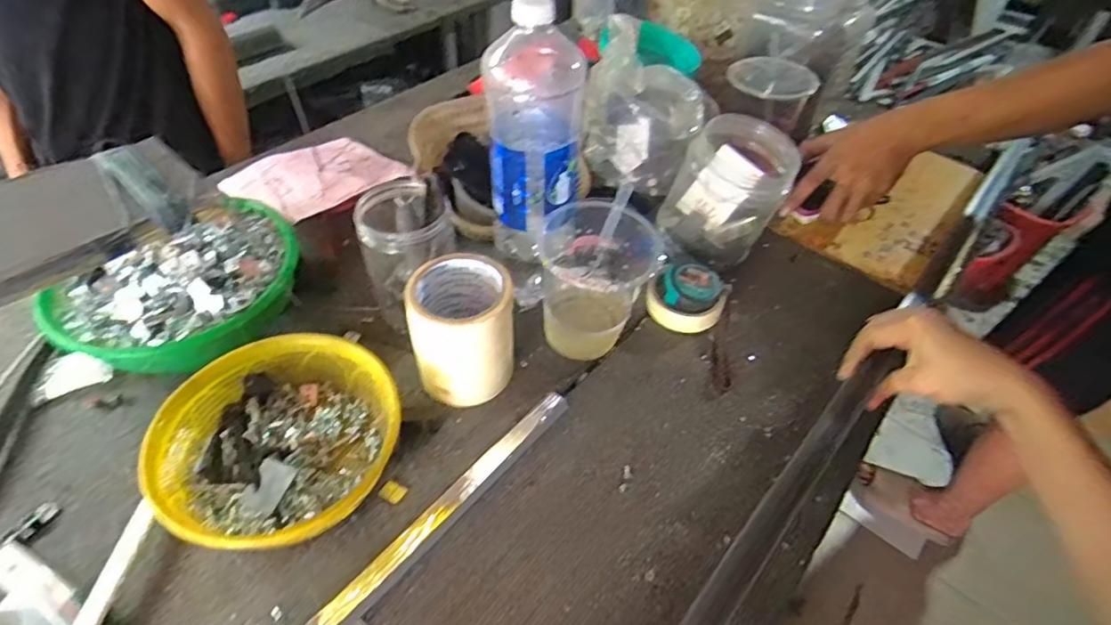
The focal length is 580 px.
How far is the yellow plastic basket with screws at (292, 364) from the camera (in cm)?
49.0
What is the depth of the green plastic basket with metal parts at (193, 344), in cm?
59.0
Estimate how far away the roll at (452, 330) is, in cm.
54.7
